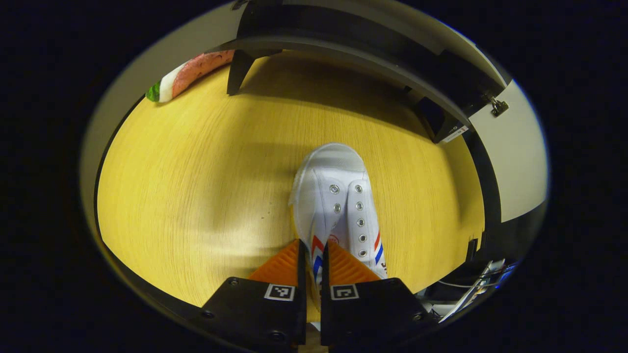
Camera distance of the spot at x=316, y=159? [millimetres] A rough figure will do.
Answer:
156 millimeters
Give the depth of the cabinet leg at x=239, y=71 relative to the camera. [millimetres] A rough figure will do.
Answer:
170 millimeters
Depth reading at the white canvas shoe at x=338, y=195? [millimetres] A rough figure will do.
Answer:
148 millimeters
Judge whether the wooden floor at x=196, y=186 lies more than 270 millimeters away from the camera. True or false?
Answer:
false
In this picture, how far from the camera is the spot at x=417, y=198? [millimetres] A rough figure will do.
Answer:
222 millimeters
